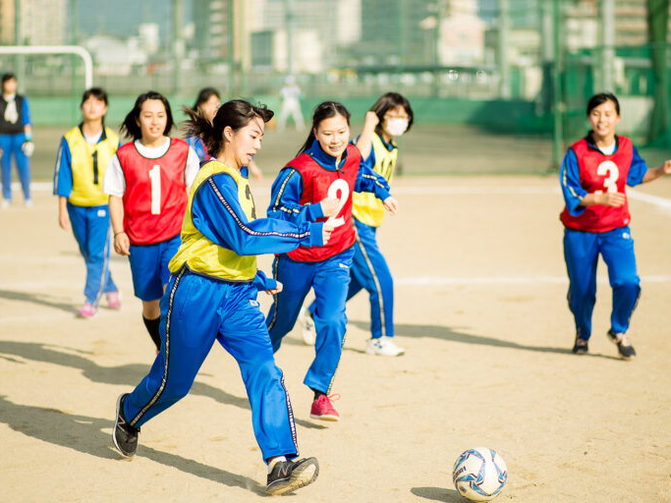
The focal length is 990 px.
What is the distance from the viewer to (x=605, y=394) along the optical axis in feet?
20.3

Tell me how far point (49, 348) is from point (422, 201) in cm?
991

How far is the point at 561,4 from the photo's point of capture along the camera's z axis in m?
27.3

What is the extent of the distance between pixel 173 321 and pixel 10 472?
116cm

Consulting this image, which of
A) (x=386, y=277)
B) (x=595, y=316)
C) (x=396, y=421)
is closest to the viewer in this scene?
(x=396, y=421)

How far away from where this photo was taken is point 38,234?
1307cm

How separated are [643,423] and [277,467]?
90.6 inches

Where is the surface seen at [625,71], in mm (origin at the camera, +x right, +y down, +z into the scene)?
(7602, -4728, 25910)

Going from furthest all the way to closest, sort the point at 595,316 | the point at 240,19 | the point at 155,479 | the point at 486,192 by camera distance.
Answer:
1. the point at 240,19
2. the point at 486,192
3. the point at 595,316
4. the point at 155,479

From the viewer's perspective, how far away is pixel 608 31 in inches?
1164

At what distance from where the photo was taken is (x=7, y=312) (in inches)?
342

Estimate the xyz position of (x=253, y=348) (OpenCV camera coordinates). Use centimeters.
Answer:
(-37, 44, 452)

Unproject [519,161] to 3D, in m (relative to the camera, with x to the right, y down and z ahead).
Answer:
(4.42, -2.16, 23.75)

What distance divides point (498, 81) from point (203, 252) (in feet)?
114

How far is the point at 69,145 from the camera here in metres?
8.21

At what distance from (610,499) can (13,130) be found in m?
12.7

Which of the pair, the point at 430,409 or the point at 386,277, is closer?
the point at 430,409

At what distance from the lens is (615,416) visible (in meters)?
5.72

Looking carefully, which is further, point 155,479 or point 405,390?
point 405,390

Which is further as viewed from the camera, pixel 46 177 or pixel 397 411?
pixel 46 177

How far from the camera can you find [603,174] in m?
7.05

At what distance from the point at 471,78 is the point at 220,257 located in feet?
107

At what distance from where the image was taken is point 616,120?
7.02 meters
